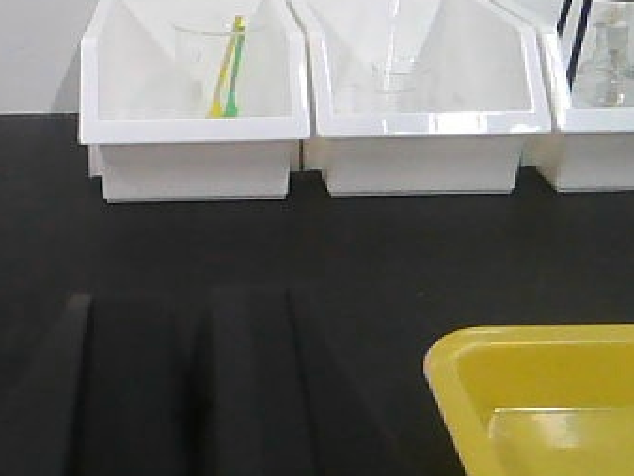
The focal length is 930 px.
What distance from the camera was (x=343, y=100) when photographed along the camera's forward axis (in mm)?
805

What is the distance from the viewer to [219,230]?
0.601m

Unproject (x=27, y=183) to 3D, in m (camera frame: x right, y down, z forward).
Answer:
(-0.210, -0.038, 0.658)

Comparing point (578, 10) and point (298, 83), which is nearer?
point (298, 83)

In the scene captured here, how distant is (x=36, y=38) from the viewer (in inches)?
30.62

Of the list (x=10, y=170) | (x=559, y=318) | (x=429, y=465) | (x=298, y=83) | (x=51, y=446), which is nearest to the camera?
(x=51, y=446)

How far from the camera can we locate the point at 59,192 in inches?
25.42

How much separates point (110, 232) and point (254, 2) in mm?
283

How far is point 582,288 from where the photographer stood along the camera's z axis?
55.4 cm

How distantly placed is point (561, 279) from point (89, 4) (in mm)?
451

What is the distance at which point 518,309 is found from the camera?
530 mm

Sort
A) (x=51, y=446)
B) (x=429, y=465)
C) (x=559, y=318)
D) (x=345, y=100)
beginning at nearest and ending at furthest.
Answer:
(x=51, y=446) < (x=429, y=465) < (x=559, y=318) < (x=345, y=100)

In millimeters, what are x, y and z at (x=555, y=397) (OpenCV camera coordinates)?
(104, 69, 446)

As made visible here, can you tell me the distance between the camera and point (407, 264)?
571 millimetres

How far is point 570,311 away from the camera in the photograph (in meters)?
0.531

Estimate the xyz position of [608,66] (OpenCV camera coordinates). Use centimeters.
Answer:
(21.7, -13.0, 72.8)

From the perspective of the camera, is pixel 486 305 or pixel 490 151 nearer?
pixel 486 305

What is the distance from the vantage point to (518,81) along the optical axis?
647 mm

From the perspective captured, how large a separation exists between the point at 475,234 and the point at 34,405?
53.7 centimetres

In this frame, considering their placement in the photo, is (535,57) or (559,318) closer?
(559,318)

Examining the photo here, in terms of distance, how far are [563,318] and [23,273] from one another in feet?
0.987

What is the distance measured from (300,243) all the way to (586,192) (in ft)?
0.708
